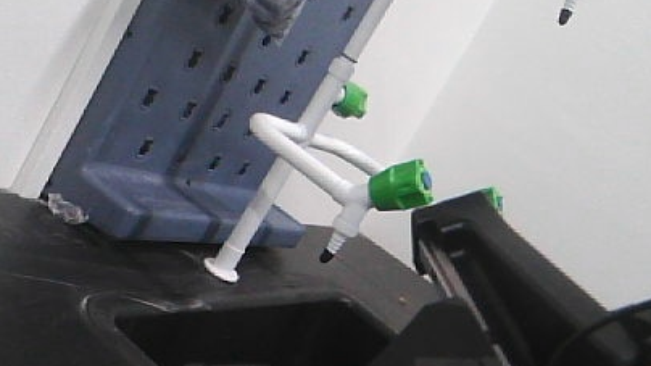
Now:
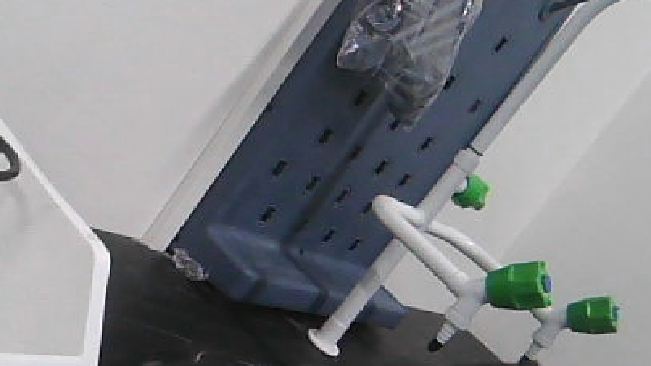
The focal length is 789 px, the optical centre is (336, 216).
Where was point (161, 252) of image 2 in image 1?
[35, 199]
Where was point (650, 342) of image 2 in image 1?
[541, 228]
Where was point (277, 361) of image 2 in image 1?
[173, 294]
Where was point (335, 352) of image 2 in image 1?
[234, 277]
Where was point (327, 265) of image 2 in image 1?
[217, 192]
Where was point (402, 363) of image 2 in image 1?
[304, 280]
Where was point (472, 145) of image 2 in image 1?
[345, 53]
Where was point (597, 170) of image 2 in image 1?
[476, 67]
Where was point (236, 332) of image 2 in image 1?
[125, 271]
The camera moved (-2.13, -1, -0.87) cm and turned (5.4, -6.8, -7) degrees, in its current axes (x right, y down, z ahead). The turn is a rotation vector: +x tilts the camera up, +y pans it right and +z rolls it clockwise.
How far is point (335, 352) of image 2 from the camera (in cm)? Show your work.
Match in image 1: (234, 277)
Lens distortion: small
Corrected for the turn = (234, 277) rotated by (-5.4, 6.8, 7) degrees = (316, 344)
Disparity in x = 316 - 335 = -19 px
Pixels from centre = 316 - 336 = -20 px
Depth = (focal length * move right - pixels from centre * move ahead) / disparity = (789 * (-2.13) - (-20) * (-0.87)) / (-19) = (-1680.57 - 17.4) / (-19) = -1697.97 / (-19) = 89.4 cm
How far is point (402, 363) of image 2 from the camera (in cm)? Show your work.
Match in image 1: (304, 280)
Lens distortion: small
Corrected for the turn = (304, 280) rotated by (-5.4, 6.8, 7) degrees = (386, 357)
Disparity in x = 386 - 402 = -16 px
Pixels from centre = 386 - 336 = 50 px
Depth = (focal length * move right - pixels from centre * move ahead) / disparity = (789 * (-2.13) - 50 * (-0.87)) / (-16) = (-1680.57 - (-43.5)) / (-16) = -1637.07 / (-16) = 102.3 cm
